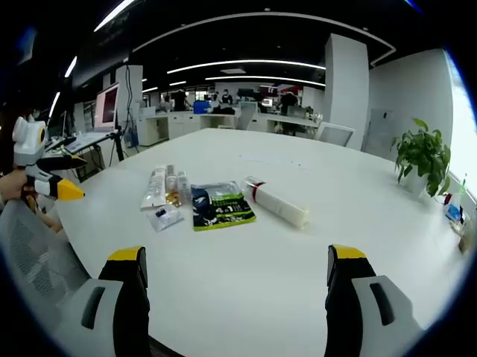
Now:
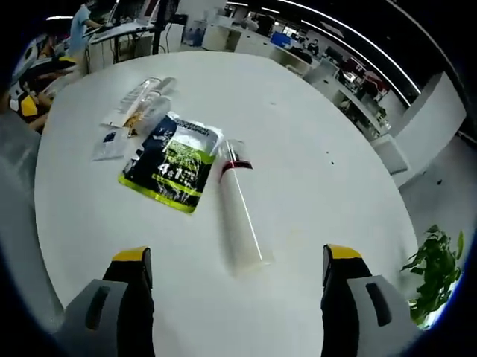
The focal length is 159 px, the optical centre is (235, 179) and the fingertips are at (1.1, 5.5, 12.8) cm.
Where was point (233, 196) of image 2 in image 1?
[270, 197]
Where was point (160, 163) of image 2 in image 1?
[214, 209]
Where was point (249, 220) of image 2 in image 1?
[286, 201]
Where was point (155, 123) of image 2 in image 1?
[191, 192]
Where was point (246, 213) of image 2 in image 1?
[282, 199]
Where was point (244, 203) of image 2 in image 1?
[278, 197]
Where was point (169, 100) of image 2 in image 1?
[185, 177]
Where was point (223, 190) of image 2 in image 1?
[261, 201]
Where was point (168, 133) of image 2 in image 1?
[203, 194]
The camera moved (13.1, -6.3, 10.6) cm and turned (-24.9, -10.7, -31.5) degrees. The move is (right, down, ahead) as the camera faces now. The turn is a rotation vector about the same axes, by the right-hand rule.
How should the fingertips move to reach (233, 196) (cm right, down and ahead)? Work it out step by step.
Match in image 1: (270, 197)
Lens distortion: small
Without the rotation = (270, 197) rotated by (24.9, 10.7, 31.5) degrees = (306, 155)
Shift in x = 306 - 233 = 73 px
Pixels from centre = 306 - 235 = 71 px
Depth = (focal length * move right - pixels from centre * move ahead) / shift = (159 * 13.1 - 71 * 10.6) / 73 = (2082.9 - 752.6) / 73 = 1330.3 / 73 = 18.2 cm
Right of the camera = (x - centre x) * depth / focal length = (233 - 235) * 18.2 / 159 = -0.2 cm
Down from the camera = (y - centre y) * depth / focal length = (196 - 179) * 18.2 / 159 = 1.9 cm
Offset = (right, down, depth) - fingertips = (-0.2, 1.9, 18.2) - (1.1, 5.5, 12.8) = (-1.3, -3.6, 5.4) cm
Between the fingers? no
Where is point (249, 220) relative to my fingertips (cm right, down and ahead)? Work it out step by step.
Match in image 1: (286, 201)
Lens distortion: small
Without the rotation = (286, 201) rotated by (24.9, 10.7, 31.5) degrees = (318, 167)
Shift in x = 318 - 249 = 69 px
Pixels from centre = 318 - 235 = 83 px
Depth = (focal length * move right - pixels from centre * move ahead) / shift = (159 * 13.1 - 83 * 10.6) / 69 = (2082.9 - 879.8) / 69 = 1203.1 / 69 = 17.4 cm
Right of the camera = (x - centre x) * depth / focal length = (249 - 235) * 17.4 / 159 = 1.5 cm
Down from the camera = (y - centre y) * depth / focal length = (220 - 179) * 17.4 / 159 = 4.5 cm
Offset = (right, down, depth) - fingertips = (1.5, 4.5, 17.4) - (1.1, 5.5, 12.8) = (0.4, -1.0, 4.6) cm
Between the fingers? no
